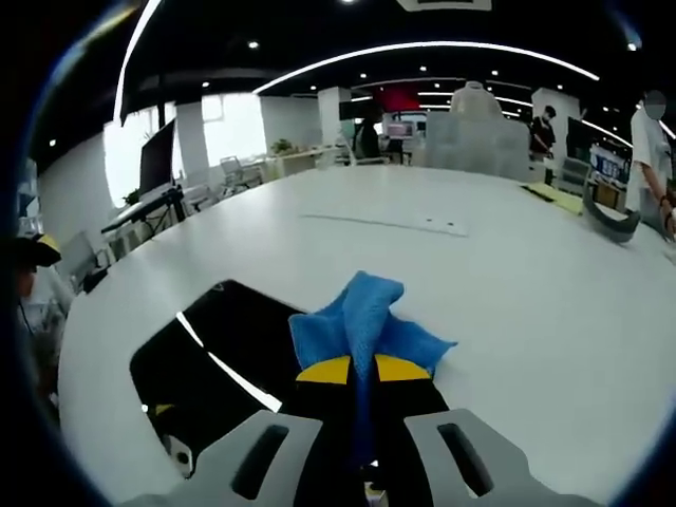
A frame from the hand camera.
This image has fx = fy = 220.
**camera-to-surface at (x=466, y=128) minus camera-to-blue cleaning cloth at (x=364, y=323)? No need to be exact.**
about 59 cm

**whats closer to the camera the surface at (x=170, y=329) or the surface at (x=179, y=152)**
the surface at (x=170, y=329)

**What's the depth to the surface at (x=417, y=421)? No need to be exact.**
about 5 cm

**Checking: how far is the surface at (x=195, y=199) from my camera right now? No need to be exact.**
about 327 cm

